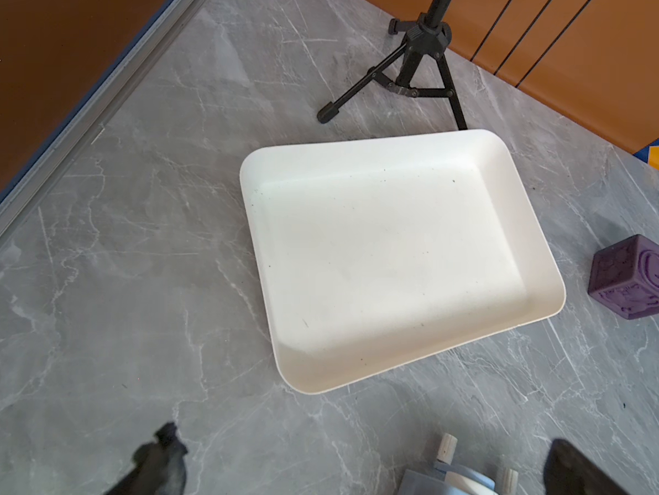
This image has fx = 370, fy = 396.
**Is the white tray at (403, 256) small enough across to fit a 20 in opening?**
Yes

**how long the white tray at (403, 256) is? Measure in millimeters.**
274 mm

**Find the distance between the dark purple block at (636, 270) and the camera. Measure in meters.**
0.369 m

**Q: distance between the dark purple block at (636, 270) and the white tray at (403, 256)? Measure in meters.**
0.233 m

